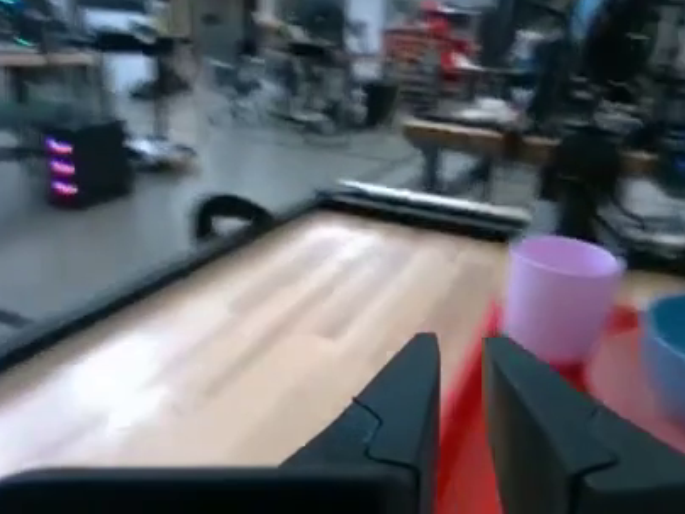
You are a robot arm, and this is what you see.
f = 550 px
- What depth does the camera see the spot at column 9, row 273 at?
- 235.4 cm.
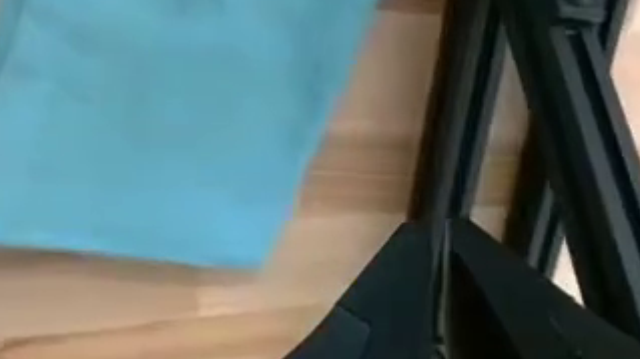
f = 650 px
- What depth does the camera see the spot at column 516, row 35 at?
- 21.7 cm.
